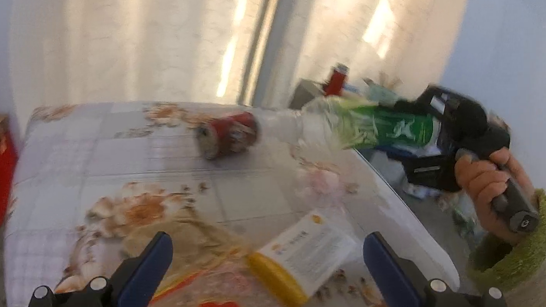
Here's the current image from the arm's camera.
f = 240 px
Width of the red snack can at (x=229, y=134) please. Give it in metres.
Roughly 0.056 metres.
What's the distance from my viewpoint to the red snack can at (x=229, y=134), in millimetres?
I'd say 345 millimetres.
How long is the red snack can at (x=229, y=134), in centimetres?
Estimated 10.2 centimetres.
